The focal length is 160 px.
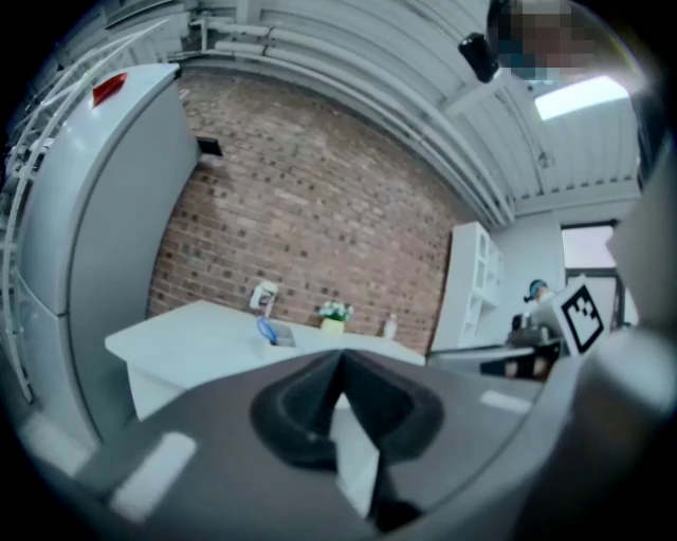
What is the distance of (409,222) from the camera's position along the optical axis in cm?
120.3

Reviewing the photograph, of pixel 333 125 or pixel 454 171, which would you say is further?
pixel 454 171

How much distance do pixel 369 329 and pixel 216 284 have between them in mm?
970

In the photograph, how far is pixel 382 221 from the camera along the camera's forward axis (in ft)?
3.58

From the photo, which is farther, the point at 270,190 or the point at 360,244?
the point at 360,244

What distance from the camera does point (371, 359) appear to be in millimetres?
94

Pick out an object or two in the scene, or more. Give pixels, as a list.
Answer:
- box (278, 334)

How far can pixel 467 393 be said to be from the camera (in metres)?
0.04

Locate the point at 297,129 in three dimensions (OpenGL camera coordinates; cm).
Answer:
(-27.9, 95.9, -85.1)

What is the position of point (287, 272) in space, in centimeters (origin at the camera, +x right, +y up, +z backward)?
(-28.3, -0.8, -84.6)

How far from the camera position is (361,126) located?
1.04 m

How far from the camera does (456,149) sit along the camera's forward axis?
1083 millimetres

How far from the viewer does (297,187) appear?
2.831 ft

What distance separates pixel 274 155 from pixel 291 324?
99.9 centimetres

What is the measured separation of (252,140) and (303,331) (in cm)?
116.8

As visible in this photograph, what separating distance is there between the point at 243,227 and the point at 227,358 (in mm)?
660

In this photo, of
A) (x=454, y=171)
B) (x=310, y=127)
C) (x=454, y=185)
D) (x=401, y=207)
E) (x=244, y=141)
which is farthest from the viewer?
(x=454, y=185)

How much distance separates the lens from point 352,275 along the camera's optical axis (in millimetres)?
999
